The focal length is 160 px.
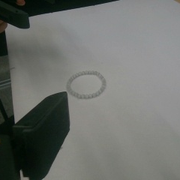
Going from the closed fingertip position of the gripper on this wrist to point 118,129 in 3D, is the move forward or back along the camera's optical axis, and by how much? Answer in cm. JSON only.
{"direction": "forward", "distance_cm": 10.9}

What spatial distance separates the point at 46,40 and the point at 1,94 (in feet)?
3.298

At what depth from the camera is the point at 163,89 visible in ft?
0.840

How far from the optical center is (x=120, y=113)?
0.235m

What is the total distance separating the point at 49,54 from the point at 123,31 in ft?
0.605

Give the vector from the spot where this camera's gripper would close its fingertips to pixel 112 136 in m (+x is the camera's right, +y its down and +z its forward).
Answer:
(0.004, 0.054, 0.103)

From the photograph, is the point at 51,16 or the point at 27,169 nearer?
the point at 27,169

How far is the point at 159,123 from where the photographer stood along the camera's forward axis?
21.7cm

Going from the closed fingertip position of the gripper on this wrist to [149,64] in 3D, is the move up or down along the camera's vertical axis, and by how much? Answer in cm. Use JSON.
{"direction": "up", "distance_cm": 5.5}

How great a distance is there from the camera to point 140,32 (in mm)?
382

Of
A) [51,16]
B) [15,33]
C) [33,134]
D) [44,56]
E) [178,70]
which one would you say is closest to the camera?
[33,134]

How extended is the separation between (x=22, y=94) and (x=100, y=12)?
330 millimetres

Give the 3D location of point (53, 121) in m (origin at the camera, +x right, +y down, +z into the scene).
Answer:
(-0.016, 0.014, 0.077)

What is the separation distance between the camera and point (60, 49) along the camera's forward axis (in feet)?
1.181

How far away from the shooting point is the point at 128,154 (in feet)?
0.640

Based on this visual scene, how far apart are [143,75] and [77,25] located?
23.9cm

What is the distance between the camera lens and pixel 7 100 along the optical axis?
1192mm

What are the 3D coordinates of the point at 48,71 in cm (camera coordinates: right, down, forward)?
(-7.5, -3.4, 31.5)

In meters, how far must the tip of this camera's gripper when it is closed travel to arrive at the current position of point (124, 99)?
0.145

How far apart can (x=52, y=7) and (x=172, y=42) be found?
0.391m

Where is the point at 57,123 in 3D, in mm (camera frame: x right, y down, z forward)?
(-15, 16, 81)

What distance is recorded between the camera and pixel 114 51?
13.38 inches

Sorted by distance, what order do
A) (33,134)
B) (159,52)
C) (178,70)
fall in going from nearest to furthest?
(33,134) → (178,70) → (159,52)

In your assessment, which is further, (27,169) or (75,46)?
(75,46)

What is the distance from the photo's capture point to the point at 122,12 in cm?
46.4

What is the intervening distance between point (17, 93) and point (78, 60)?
0.123 meters

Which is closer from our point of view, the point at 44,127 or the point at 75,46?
the point at 44,127
